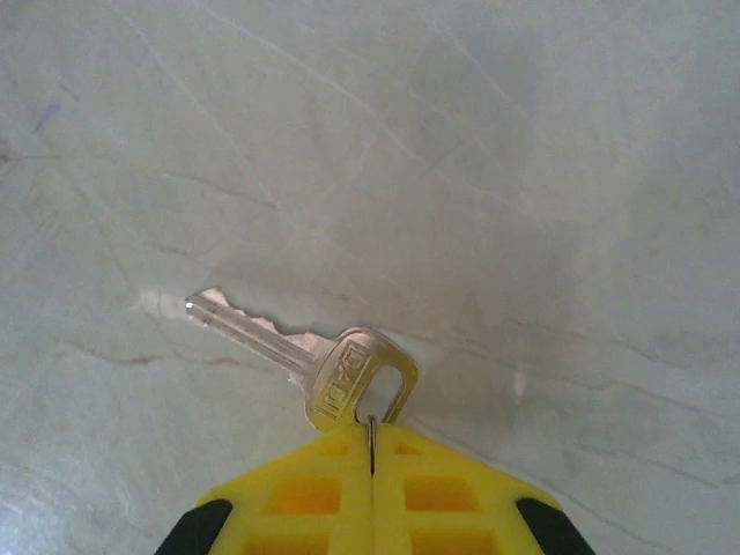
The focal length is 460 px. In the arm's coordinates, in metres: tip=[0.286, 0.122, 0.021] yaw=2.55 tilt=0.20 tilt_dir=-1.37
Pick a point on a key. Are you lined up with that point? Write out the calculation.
Key: at (337, 377)
Going straight down, the gripper lands at: (379, 413)
Offset right in the image: about -0.010 m
Offset up in the image: about 0.009 m
Image right, in the arm's axes = (cos(yaw), sin(yaw)) = (cos(2.55), sin(2.55)) = (-0.830, 0.558)
Image up, in the arm's axes = (-sin(yaw), cos(yaw)) = (-0.558, -0.830)
Move = offset right * image right + offset up * image up = -0.010 * (-0.830, 0.558) + 0.009 * (-0.558, -0.830) = (0.003, -0.013) m
Target = tip + move = (0.286, 0.122) + (0.003, -0.013) = (0.289, 0.109) m
Distance to move = sqrt(0.003^2 + (-0.013)^2) = 0.013 m
Lined up (within 0.02 m)? 0.013 < 0.02, so yes
